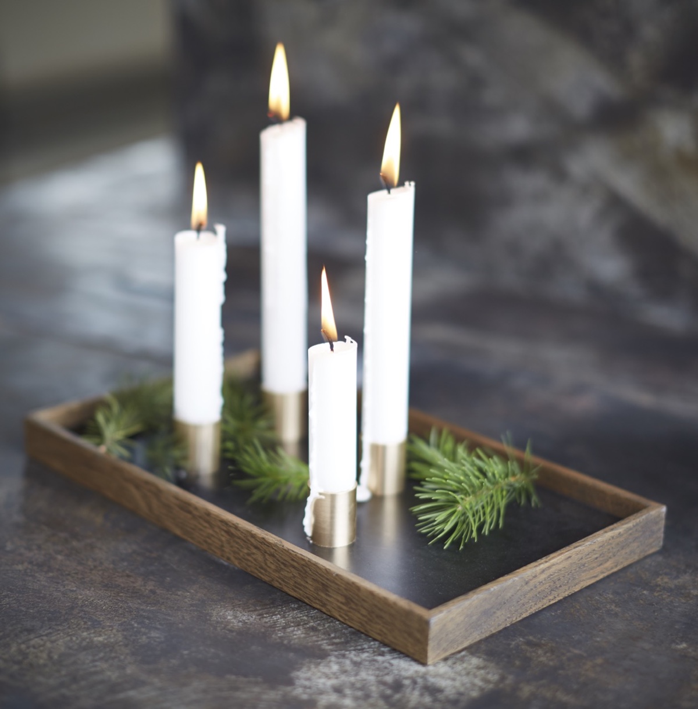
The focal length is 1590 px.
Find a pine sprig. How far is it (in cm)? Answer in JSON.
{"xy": [466, 487], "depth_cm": 75.4}
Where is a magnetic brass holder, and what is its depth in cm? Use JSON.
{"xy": [200, 450], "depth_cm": 81.1}
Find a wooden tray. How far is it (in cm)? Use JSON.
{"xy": [377, 595], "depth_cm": 67.6}
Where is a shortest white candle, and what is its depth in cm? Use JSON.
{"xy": [330, 412], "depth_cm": 70.8}
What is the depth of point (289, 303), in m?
0.831
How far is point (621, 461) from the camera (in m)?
0.874
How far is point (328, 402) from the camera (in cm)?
70.7
